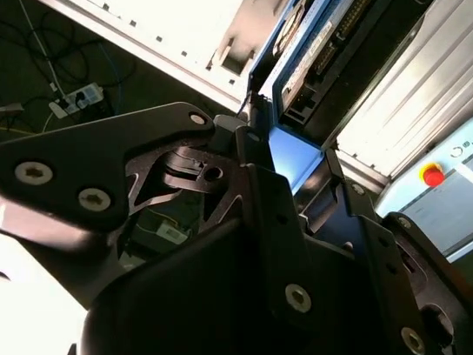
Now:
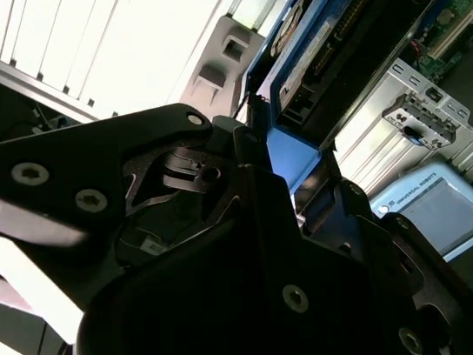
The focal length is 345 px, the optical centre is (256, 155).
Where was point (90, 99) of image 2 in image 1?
[132, 20]
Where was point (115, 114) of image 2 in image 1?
[159, 37]
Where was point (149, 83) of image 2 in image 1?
out of view
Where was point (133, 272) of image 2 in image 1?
on the gripper
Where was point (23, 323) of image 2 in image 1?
hidden
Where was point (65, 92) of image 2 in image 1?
[105, 9]
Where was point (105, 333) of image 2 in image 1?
on the gripper
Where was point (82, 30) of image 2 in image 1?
out of view
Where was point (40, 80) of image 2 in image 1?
out of view
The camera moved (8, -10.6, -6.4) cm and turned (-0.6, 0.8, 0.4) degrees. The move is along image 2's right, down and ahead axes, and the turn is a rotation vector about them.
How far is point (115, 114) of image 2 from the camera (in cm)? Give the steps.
Match in image 1: (159, 37)
Lens distortion: small
With the camera's turn undone = (159, 37) rotated by (0.6, -0.8, -0.4) degrees = (153, 33)
Parallax in y = 33 - 114 = -81 px
Pixels from centre = 33 - 155 = -122 px
Depth = (focal length * move down - pixels from centre * move ahead) / parallax = (345 * (-10.6) - (-122) * (-6.4)) / (-81) = (-3657 - 780.8) / (-81) = -4437.8 / (-81) = 54.8 cm
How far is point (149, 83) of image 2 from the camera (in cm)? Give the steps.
Match in image 1: out of view, so can't triangulate
Depth: about 51.6 cm
